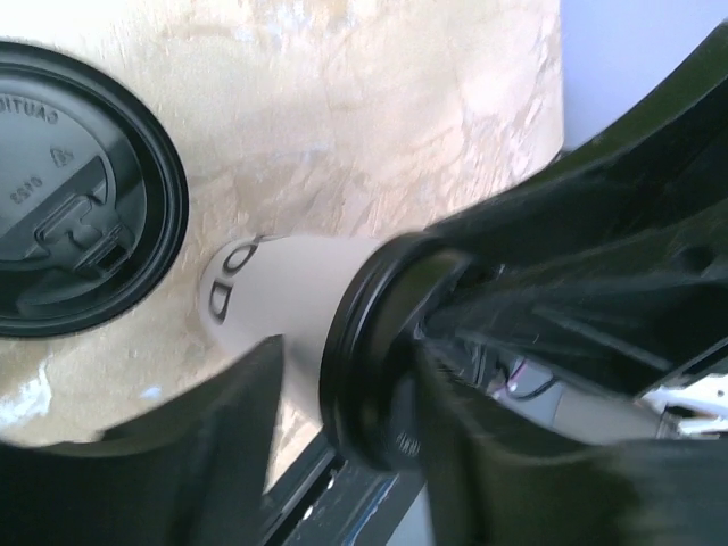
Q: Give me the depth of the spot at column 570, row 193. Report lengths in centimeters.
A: 15.6cm
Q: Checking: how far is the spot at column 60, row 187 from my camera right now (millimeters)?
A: 154mm
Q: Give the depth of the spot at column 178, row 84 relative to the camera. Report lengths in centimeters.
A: 18.4cm
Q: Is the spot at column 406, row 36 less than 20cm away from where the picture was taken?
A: nope
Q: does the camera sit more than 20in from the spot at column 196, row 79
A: nope
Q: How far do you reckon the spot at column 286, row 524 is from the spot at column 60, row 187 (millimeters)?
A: 239mm
